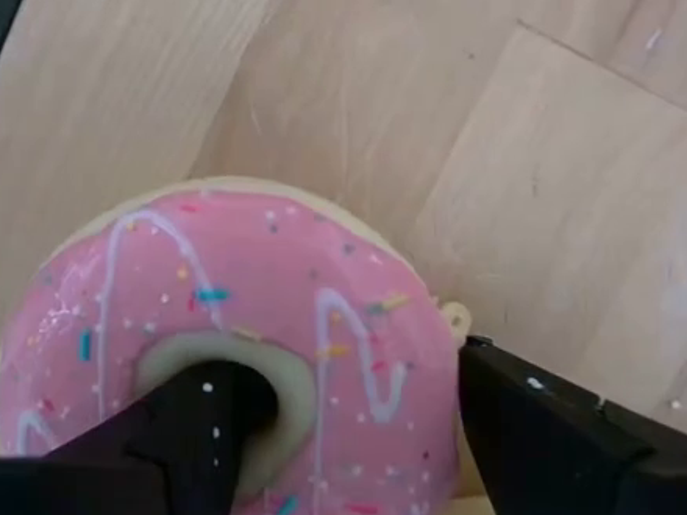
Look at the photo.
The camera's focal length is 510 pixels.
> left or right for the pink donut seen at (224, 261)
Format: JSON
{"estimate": "left"}
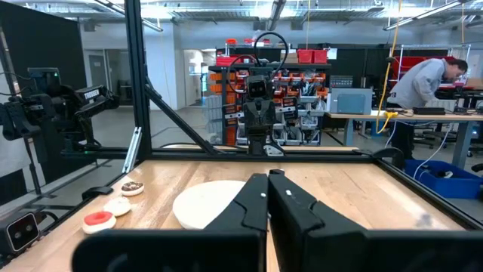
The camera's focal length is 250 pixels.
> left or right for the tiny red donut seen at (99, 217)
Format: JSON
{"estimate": "left"}
